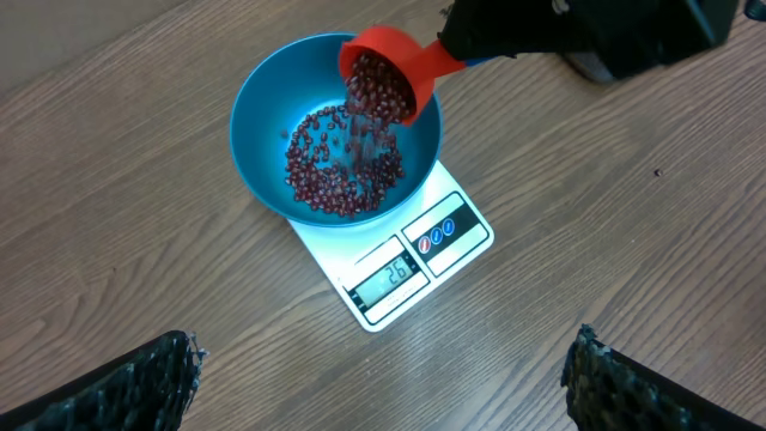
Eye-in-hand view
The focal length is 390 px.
- gripper axis vs the blue bowl located at (259, 132): inside 2 in? Return a boolean.
- False
- Is the white scale located at (461, 216) located on the left relative to the gripper in this image? Return a boolean.
- False
- how far forward must the claw go to be level with the white scale located at (461, 216)
Roughly is fine.
- The white scale located at (461, 216) is 10 in ahead.
